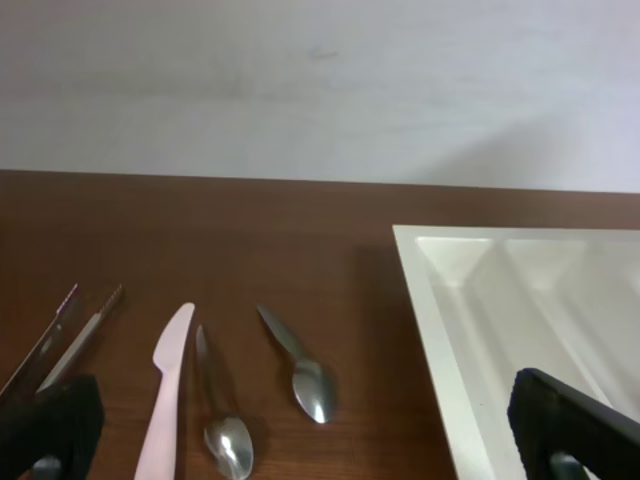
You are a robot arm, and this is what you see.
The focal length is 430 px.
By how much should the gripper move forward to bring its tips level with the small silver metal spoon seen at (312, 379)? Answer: ~14.7 centimeters.
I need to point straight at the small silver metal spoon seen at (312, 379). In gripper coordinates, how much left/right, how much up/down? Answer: 0.2 centimeters to the right, then 13.7 centimeters down.
